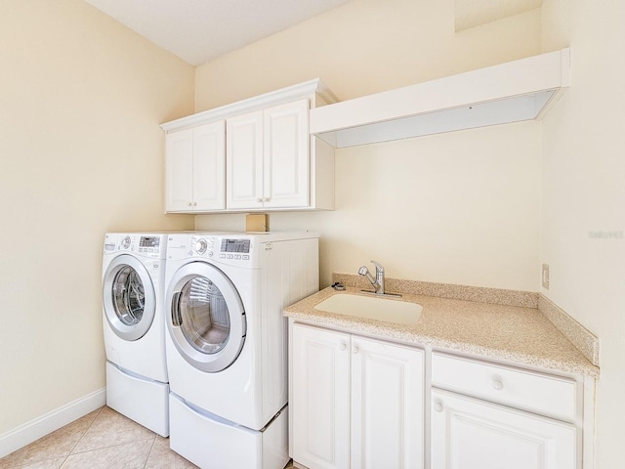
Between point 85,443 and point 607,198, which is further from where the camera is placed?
point 85,443

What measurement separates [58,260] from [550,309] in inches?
112

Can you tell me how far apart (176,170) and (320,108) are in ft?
4.73

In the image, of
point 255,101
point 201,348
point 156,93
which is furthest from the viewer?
point 156,93

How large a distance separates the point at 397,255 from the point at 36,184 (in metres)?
2.34

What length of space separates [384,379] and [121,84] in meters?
2.73

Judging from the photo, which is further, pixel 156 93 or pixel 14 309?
pixel 156 93

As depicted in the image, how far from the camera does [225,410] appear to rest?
4.36 feet

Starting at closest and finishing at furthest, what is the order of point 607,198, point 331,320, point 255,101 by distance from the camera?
point 607,198, point 331,320, point 255,101

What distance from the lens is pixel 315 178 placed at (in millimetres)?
1650

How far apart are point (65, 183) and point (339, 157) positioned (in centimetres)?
188

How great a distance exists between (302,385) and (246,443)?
37cm

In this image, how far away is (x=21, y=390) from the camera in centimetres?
156

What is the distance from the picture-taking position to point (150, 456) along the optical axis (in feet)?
4.90

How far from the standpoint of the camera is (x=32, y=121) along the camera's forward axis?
1.59 meters

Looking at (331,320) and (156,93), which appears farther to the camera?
(156,93)

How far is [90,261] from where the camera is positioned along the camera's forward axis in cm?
187

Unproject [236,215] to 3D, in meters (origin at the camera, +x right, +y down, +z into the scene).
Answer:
(-0.70, -0.18, 2.40)

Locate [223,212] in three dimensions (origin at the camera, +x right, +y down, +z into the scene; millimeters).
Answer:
(-760, -187, 2191)

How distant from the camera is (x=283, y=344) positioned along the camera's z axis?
4.71 ft

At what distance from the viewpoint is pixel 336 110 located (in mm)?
1485

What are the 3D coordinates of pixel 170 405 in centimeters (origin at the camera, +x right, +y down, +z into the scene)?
(-86, 104, 156)

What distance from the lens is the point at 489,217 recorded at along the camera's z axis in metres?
1.47
